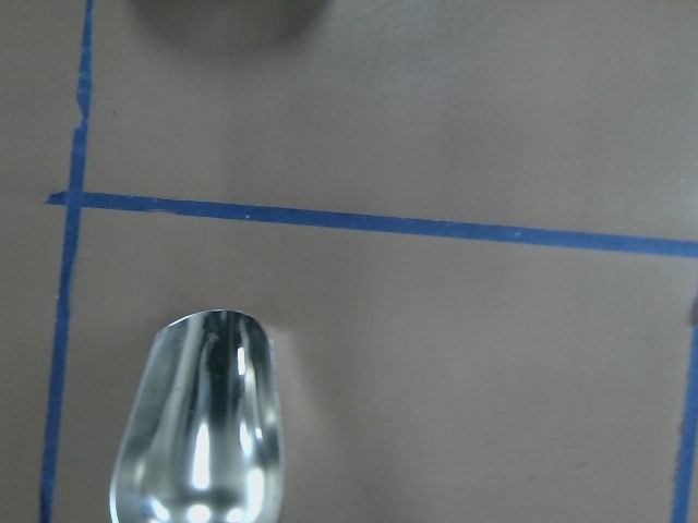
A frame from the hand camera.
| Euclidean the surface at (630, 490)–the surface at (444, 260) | 7 inches |
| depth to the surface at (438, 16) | 12 inches |
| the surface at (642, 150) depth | 12 inches |
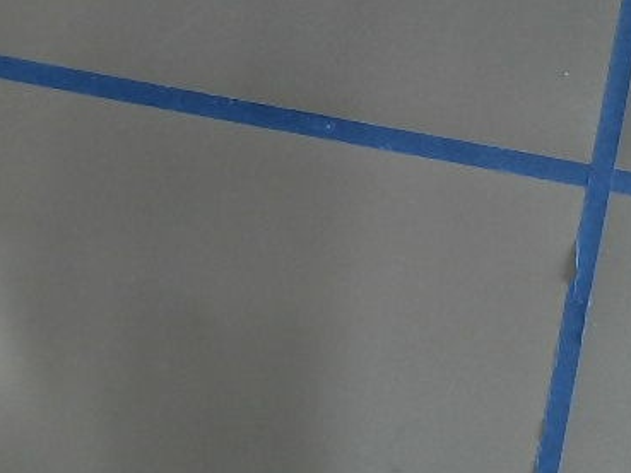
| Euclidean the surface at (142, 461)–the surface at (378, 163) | 6 inches |
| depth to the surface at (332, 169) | 13 inches |
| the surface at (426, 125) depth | 13 inches |
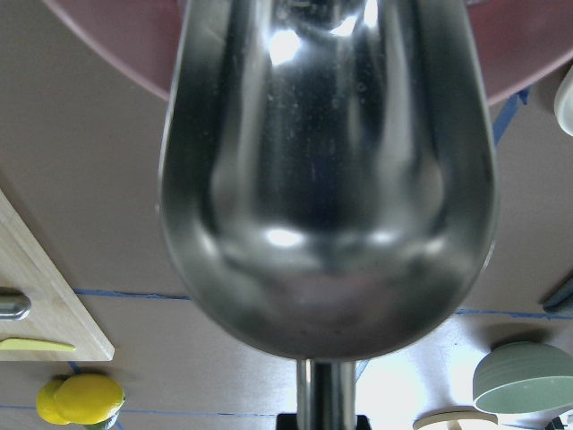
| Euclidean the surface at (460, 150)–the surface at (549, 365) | 18 inches |
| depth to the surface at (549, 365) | 18 inches |
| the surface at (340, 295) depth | 4 inches |
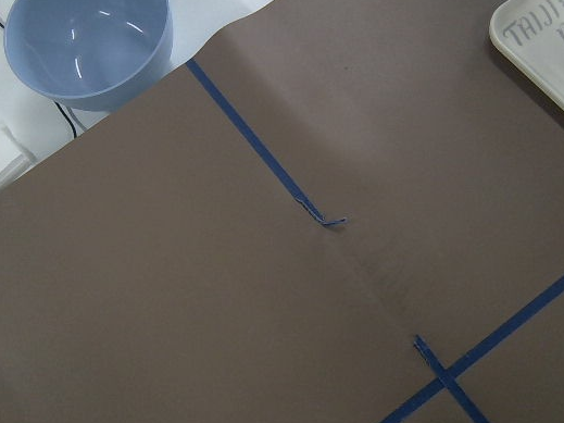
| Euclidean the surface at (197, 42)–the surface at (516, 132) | 16 inches |
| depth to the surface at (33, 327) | 19 inches |
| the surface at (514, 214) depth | 18 inches |
